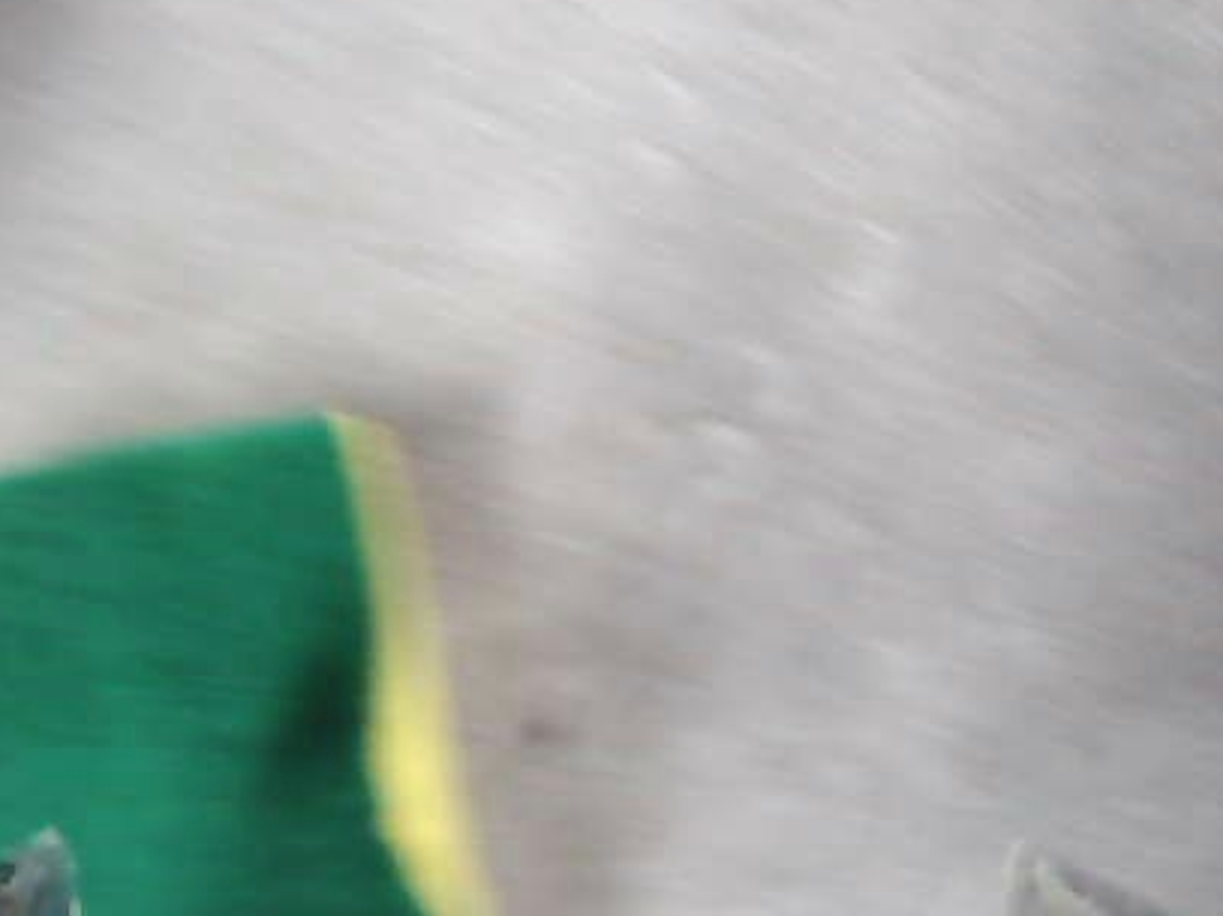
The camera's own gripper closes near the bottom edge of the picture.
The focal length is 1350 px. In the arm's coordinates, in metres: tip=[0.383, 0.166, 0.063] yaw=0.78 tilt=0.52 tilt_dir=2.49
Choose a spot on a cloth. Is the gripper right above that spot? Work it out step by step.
Cloth: pixel (190, 866)
Spot straight below the gripper: (567, 867)
Gap right in the image ≈ -0.047 m
Gap up in the image ≈ -0.001 m
Image right, in the arm's axes = (cos(yaw), sin(yaw)) = (cos(0.78), sin(0.78)) = (0.711, 0.703)
Image up, in the arm's axes = (-sin(yaw), cos(yaw)) = (-0.703, 0.711)
Move = gap right × image right + gap up × image up = -0.047 × (0.711, 0.703) + (-0.001) × (-0.703, 0.711) = (-0.033, -0.034) m
Target = tip + move = (0.383, 0.166) + (-0.033, -0.034) = (0.350, 0.132) m
Length of the move = √((-0.033)² + (-0.034)²) = 0.047 m
Lined up (within 0.02 m)? 0.047 ≥ 0.02, so no
